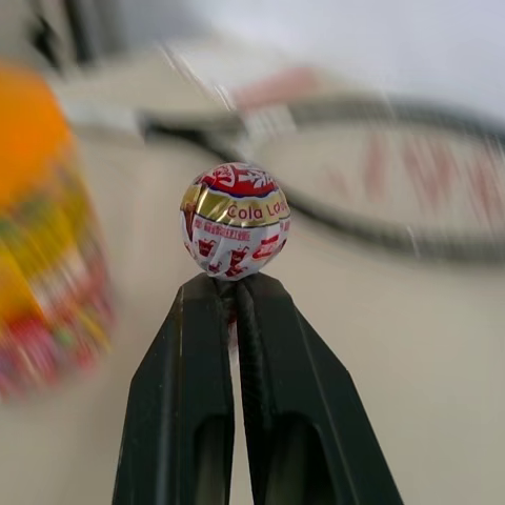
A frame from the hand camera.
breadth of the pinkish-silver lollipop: 0.024 meters
